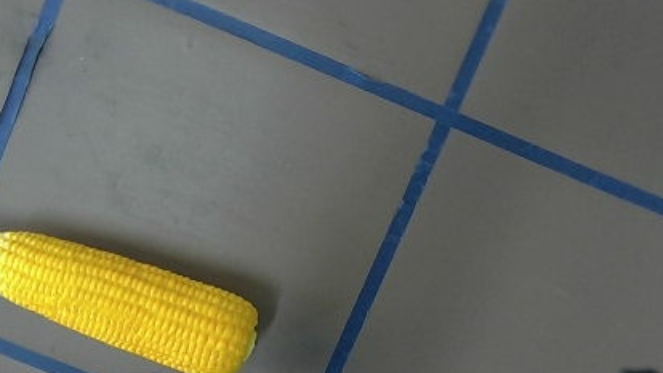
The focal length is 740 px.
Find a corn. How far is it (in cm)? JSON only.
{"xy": [173, 320], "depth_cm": 41.0}
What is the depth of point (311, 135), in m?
0.44
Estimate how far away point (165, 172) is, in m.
0.44
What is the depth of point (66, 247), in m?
0.42
